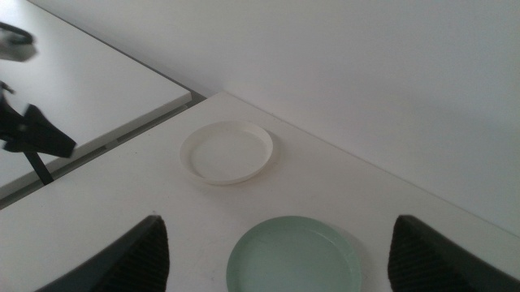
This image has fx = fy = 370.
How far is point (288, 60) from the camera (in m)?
0.705
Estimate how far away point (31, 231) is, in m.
0.608
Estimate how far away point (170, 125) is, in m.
0.804
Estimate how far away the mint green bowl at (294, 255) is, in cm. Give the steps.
True size: about 18.2 cm
Edge pixels: (231, 253), (356, 253)
Size in pixels = 356 - 231 = 125 px
Depth = focal length * true size / size in pixels = 370 * 18.2 / 125 = 53.9 cm
